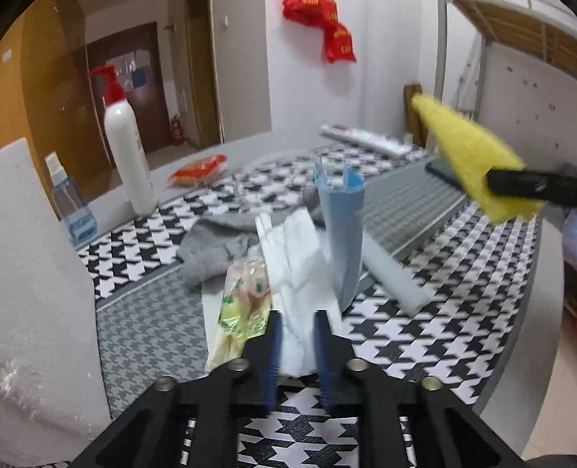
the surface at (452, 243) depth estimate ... 20.6 cm
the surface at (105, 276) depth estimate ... 19.5 cm
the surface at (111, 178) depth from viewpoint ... 256.6 cm
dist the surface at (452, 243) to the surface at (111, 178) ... 352.8 cm
